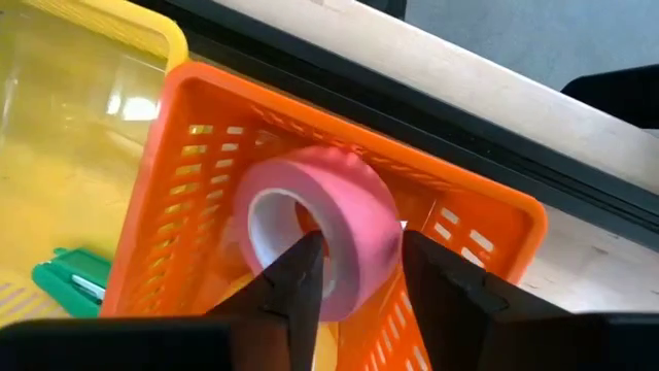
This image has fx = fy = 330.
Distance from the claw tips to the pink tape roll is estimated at 1.5 centimetres.
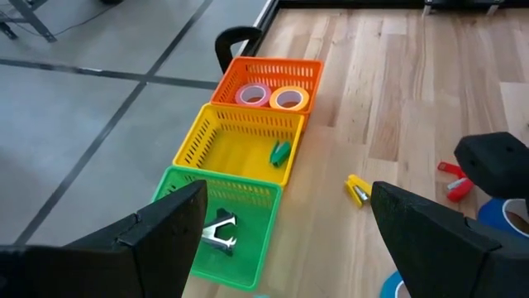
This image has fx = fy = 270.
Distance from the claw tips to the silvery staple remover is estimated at 24.4 centimetres.
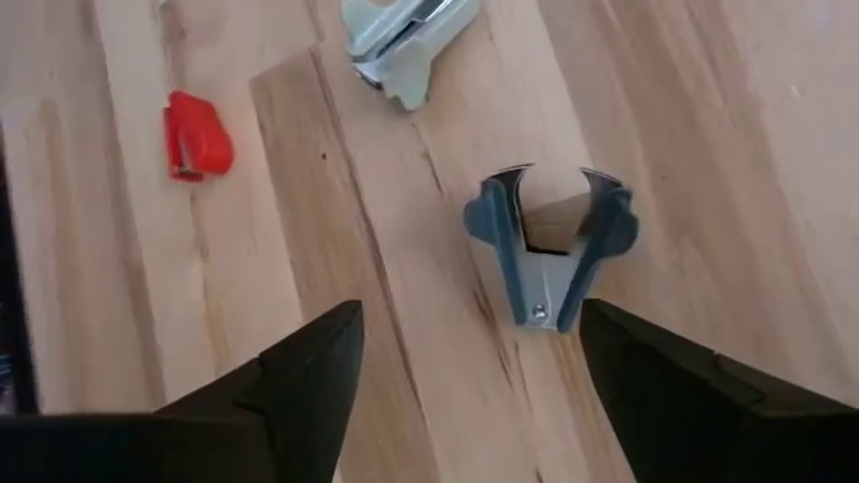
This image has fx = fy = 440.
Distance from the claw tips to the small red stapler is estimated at 16.5 centimetres.
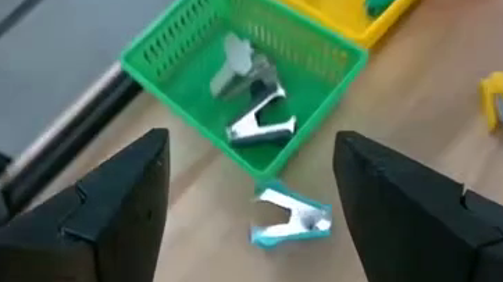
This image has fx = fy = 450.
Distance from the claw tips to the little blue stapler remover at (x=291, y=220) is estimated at 21.3 centimetres.
